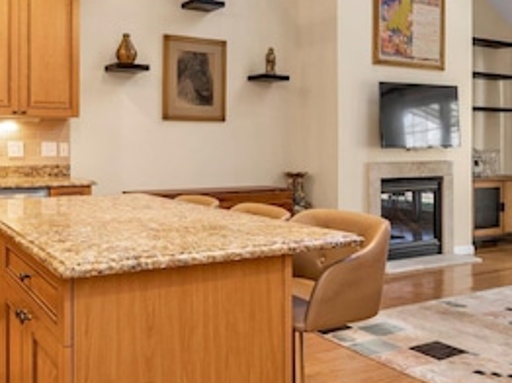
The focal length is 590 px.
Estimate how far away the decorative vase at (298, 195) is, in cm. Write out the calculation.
Edges: (295, 171), (303, 211)
Actual size ~ 39.0 cm
Size in pixels = sqrt((303 - 295)**2 + (211 - 171)**2) = 41 px
Depth = focal length * actual size / size in pixels = 590 * 39.0 / 41 = 561.2 cm
